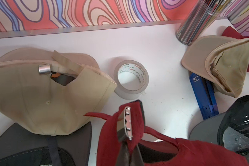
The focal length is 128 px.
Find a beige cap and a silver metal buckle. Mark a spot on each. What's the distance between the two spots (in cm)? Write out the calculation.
Beige cap: pixel (43, 93), depth ≈ 26.2 cm
Silver metal buckle: pixel (127, 123), depth ≈ 9.0 cm
Difference in the image plane ≈ 17.4 cm
Depth difference = 26.2 - 9.0 = 17.2 cm
Total distance = √(difference in the image plane² + depth difference²) = √(17.4² + 17.2²) = 24.5 cm
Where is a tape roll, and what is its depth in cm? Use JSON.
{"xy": [131, 77], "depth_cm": 39.4}
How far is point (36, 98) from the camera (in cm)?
25.3
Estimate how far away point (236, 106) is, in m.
0.353
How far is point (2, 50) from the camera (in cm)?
34.0
